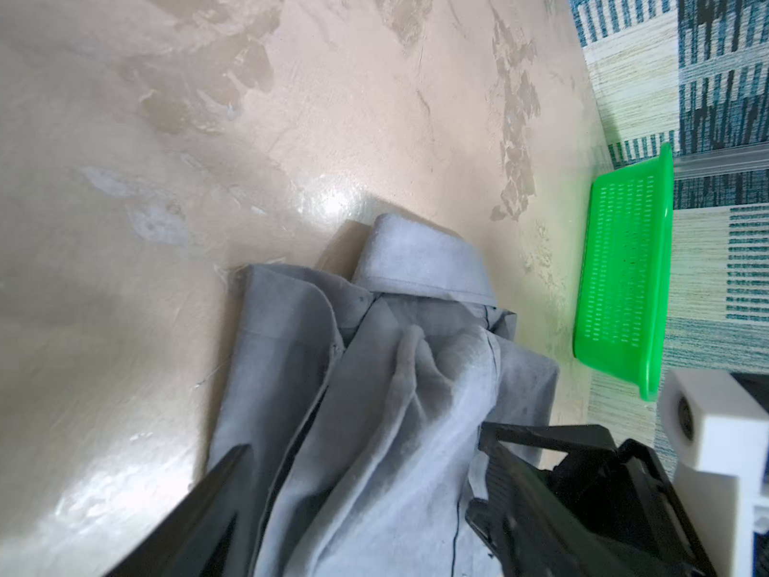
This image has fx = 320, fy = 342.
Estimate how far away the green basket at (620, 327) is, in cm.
46.7
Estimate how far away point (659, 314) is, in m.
0.606
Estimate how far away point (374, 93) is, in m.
0.184
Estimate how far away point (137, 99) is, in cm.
10.8
